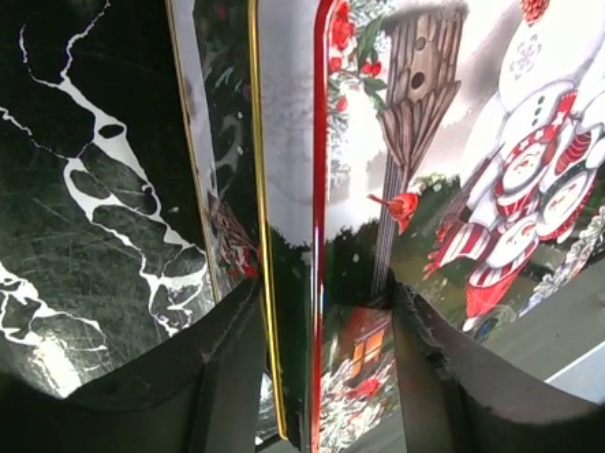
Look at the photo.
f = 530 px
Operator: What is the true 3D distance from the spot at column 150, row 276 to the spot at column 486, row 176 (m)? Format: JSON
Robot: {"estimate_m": 0.130}
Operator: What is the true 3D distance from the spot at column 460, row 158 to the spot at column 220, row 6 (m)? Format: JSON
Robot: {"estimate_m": 0.066}
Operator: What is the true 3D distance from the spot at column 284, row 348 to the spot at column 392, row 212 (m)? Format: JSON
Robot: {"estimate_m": 0.048}
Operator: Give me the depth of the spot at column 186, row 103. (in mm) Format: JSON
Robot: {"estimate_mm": 136}
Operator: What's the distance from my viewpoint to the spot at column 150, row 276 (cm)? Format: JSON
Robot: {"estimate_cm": 20.8}
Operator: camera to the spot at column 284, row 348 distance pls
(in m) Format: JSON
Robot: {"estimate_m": 0.143}
